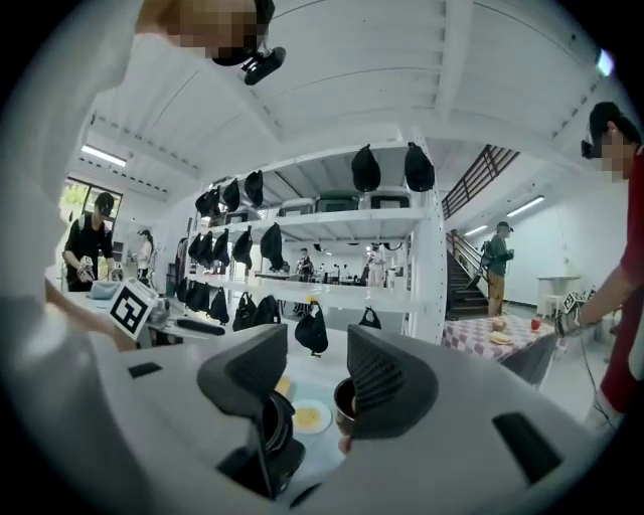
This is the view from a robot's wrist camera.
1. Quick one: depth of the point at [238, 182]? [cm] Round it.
The camera is 108 cm from the point at [238, 182].
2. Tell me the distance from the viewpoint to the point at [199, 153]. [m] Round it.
Close to 1.82 m.
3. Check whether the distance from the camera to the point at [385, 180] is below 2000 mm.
Yes.
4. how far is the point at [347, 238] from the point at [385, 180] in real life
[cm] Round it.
About 56 cm apart.
